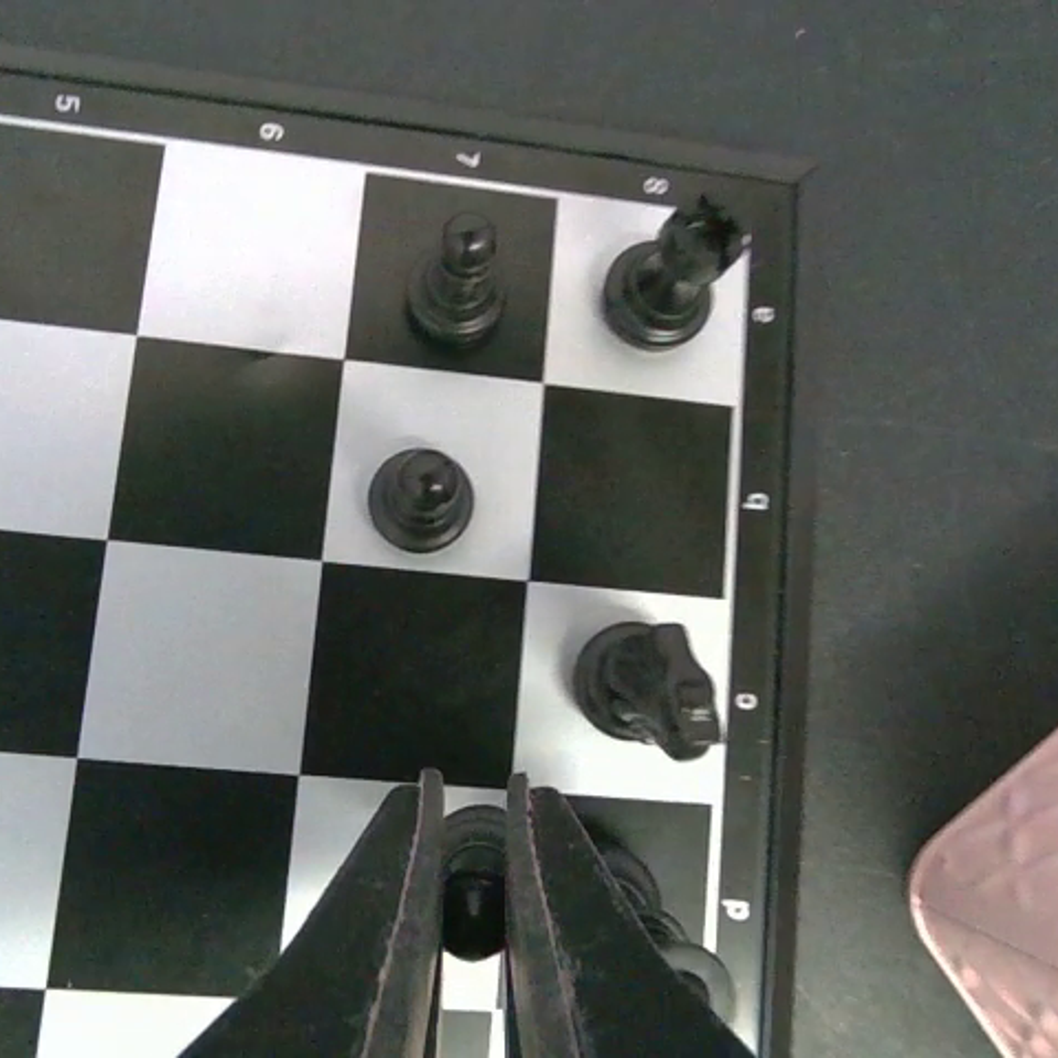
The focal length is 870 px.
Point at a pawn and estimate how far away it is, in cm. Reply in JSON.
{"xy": [452, 296], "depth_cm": 12.7}
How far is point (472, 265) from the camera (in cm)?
11.7
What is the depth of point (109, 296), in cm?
13.1
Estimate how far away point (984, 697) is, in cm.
15.6
